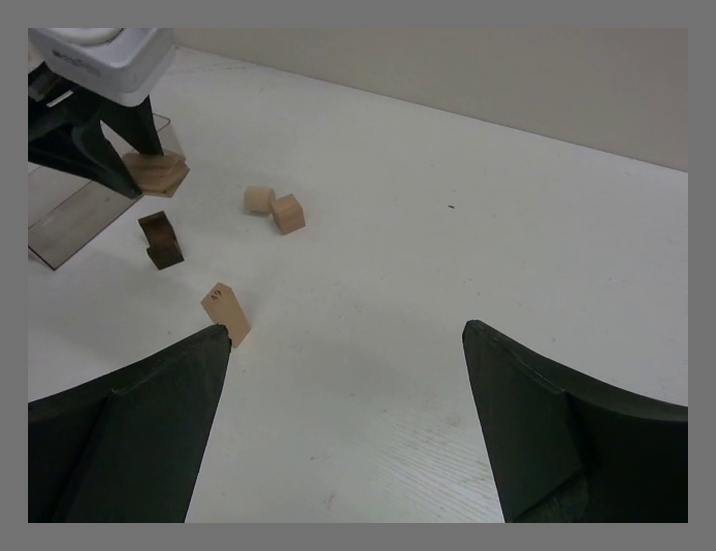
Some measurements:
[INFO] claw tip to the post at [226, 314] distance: 239 millimeters
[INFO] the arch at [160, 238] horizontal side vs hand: left
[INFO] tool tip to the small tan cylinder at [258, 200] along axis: 303 millimeters
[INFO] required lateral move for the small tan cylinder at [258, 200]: left
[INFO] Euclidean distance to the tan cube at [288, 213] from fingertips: 337 millimeters
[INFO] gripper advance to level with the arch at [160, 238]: 255 millimeters
